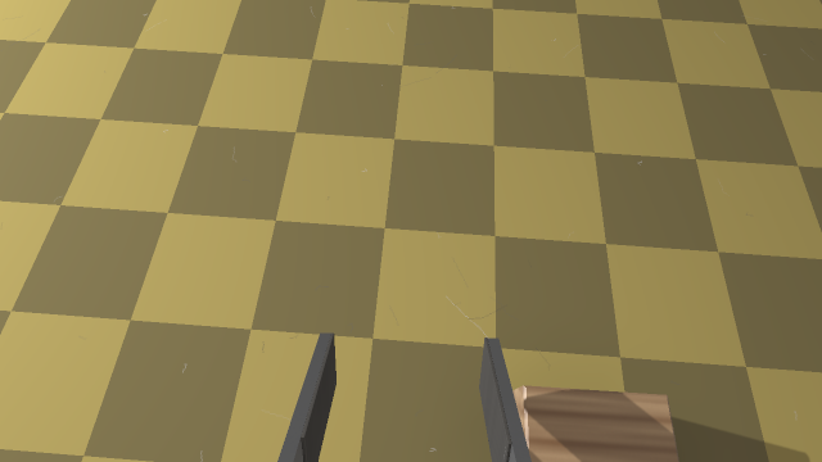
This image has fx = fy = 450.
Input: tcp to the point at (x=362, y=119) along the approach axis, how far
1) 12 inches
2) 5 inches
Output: 2)
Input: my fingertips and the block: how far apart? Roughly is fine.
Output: 3 inches
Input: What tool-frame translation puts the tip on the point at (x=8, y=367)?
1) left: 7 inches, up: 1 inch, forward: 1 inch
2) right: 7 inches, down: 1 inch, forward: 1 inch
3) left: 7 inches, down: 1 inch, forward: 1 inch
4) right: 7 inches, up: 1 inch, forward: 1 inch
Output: 3)
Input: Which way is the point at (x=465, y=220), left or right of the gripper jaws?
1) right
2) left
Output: 1)
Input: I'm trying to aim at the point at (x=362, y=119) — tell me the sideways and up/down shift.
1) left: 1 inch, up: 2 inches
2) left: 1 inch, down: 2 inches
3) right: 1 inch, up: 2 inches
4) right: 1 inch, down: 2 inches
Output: 1)
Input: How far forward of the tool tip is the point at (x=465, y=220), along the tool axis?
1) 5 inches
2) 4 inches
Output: 2)
